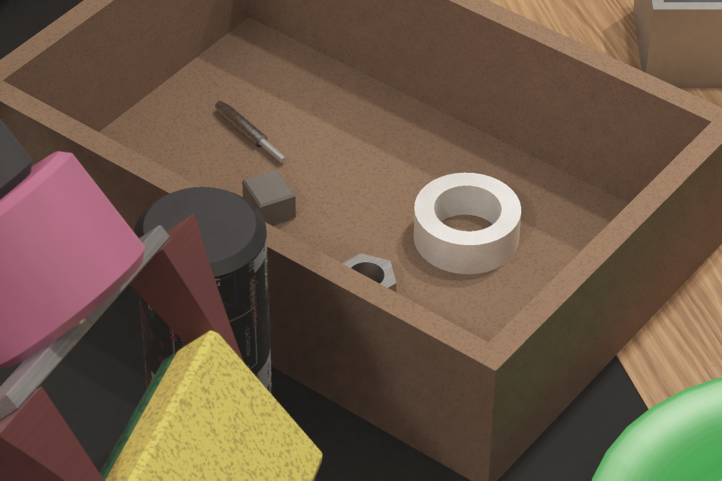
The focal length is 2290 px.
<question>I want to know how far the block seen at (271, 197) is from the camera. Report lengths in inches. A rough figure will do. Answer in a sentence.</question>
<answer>From the lens, the block seen at (271, 197) is about 43 inches away.</answer>
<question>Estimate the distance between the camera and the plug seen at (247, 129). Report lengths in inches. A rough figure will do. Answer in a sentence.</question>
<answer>Seen from the camera, the plug seen at (247, 129) lies at a depth of 45 inches.</answer>
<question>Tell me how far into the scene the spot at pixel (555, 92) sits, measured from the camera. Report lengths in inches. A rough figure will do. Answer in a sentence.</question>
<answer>In this image, the depth of the spot at pixel (555, 92) is roughly 43 inches.</answer>
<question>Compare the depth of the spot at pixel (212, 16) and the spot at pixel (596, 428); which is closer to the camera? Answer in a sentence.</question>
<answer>Between the spot at pixel (212, 16) and the spot at pixel (596, 428), the one closer to the camera is the spot at pixel (596, 428).</answer>
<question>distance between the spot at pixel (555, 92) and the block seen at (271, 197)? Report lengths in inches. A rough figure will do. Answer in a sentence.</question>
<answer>From the spot at pixel (555, 92) to the block seen at (271, 197) it is 6 inches.</answer>
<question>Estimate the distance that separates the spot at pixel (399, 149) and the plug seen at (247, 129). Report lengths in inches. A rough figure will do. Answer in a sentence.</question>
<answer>The distance of the spot at pixel (399, 149) from the plug seen at (247, 129) is about 3 inches.</answer>
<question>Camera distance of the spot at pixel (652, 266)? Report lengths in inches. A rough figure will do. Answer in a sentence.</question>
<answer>The range from the camera to the spot at pixel (652, 266) is 41 inches.</answer>
